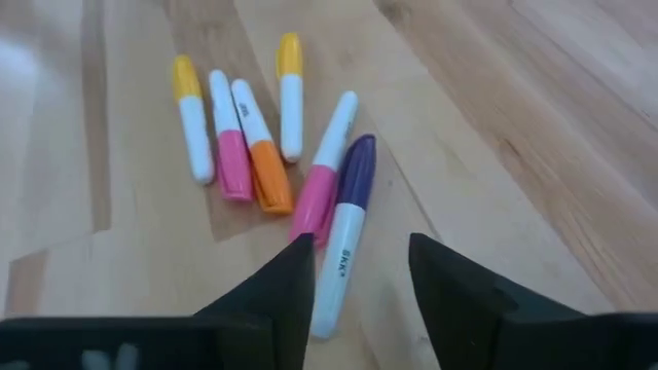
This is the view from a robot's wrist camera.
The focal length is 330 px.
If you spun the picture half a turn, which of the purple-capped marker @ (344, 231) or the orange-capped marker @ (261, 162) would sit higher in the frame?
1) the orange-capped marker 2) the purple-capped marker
2
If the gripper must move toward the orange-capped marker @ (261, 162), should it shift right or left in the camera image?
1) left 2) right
1
